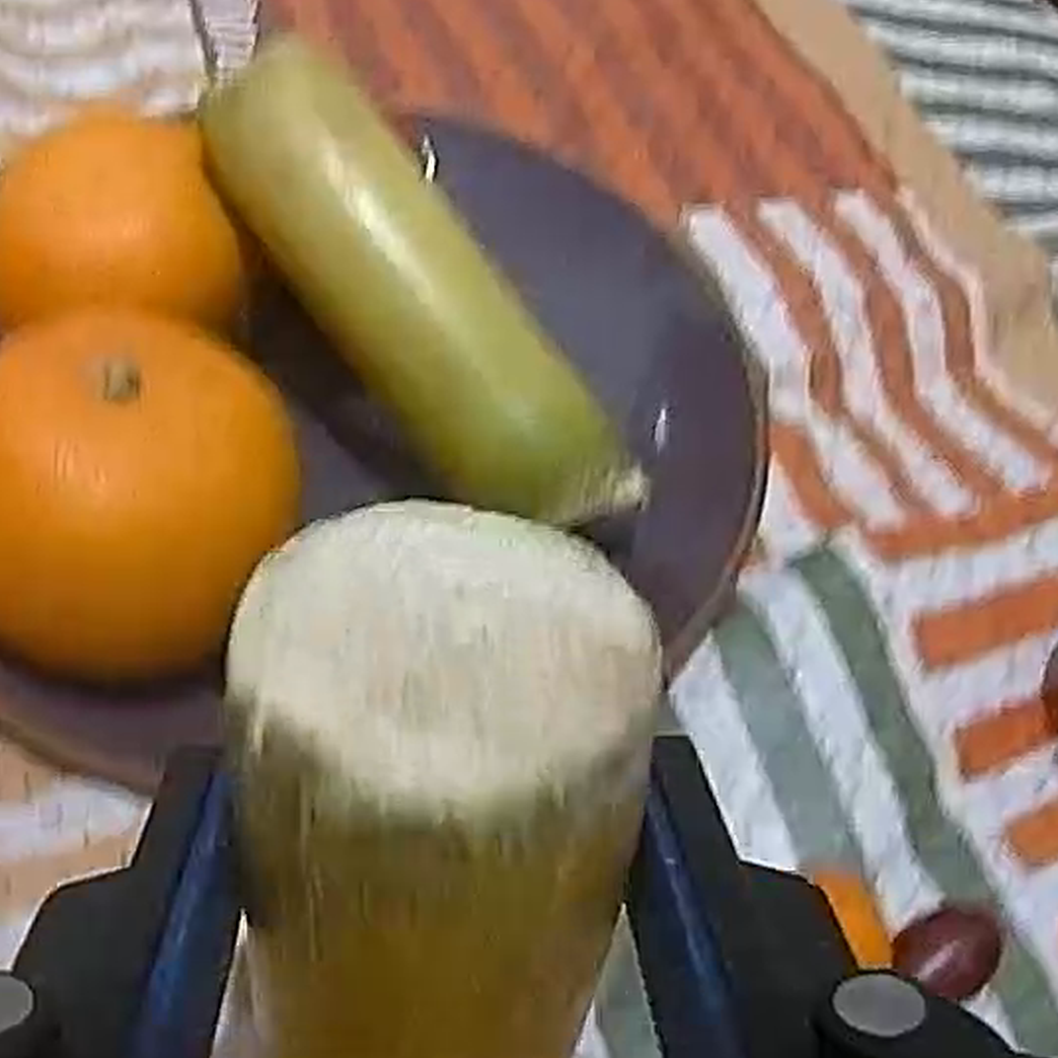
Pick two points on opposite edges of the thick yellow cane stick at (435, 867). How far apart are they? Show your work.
Real span ≈ 3.4 cm
Endpoints: (241, 867), (630, 867)
Apparent span = 630 - 241 = 389 px
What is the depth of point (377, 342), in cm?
22.6
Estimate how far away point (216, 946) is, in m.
0.097
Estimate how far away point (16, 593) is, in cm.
19.0
